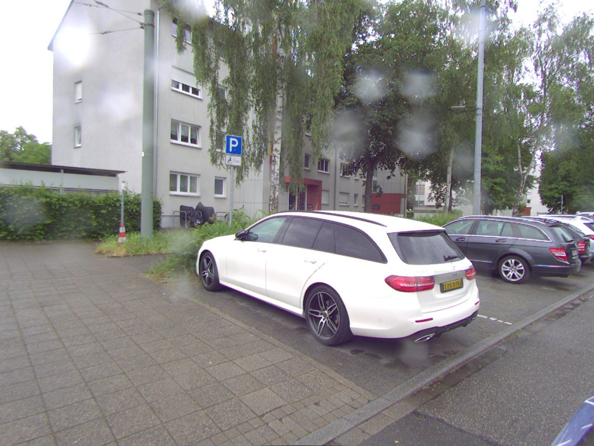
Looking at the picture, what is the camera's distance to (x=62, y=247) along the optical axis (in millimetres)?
10460

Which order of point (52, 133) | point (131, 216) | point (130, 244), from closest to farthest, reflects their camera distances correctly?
1. point (130, 244)
2. point (131, 216)
3. point (52, 133)

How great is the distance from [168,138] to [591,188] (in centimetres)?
6649

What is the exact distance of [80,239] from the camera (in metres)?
12.1

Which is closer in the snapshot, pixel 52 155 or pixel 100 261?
pixel 100 261

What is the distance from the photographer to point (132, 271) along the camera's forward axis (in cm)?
753

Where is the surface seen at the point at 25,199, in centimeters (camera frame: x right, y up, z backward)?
(-820, 68, -1120)

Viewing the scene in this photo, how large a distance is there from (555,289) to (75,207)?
13429 mm

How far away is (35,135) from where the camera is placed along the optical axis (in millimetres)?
69054

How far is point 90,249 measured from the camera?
1018 cm

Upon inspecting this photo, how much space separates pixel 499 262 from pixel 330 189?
24754 millimetres

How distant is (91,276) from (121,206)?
21.8 ft

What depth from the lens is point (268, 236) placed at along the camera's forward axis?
530cm

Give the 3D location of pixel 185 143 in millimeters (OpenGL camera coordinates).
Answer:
(-6097, 4158, -20093)

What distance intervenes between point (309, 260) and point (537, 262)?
6113mm

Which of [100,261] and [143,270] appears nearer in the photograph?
[143,270]

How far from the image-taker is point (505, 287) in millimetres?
7651

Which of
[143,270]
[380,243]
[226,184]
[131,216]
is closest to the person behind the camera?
[380,243]

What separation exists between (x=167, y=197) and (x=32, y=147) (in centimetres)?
5105

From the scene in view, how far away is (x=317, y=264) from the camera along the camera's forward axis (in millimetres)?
4377

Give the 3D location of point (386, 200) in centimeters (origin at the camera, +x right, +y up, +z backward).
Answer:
(949, 231, -3906)

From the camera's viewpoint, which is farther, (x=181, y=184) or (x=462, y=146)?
(x=462, y=146)

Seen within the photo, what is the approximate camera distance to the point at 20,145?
223ft
